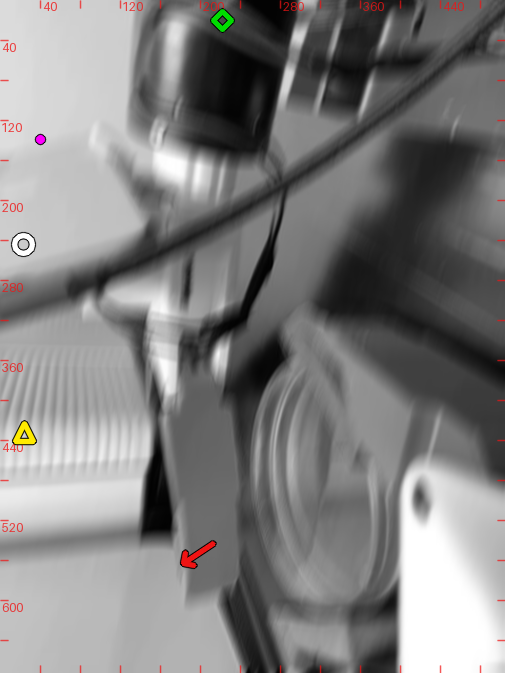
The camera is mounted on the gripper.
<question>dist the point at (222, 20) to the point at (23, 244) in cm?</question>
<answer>9.1cm</answer>
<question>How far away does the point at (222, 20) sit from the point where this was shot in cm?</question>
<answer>14.6cm</answer>
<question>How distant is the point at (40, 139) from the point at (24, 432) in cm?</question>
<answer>38.5cm</answer>
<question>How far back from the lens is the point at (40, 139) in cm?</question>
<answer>55.3cm</answer>
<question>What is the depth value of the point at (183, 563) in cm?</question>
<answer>21.7cm</answer>
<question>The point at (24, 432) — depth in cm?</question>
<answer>32.4cm</answer>
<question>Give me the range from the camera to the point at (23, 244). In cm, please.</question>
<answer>12.9cm</answer>
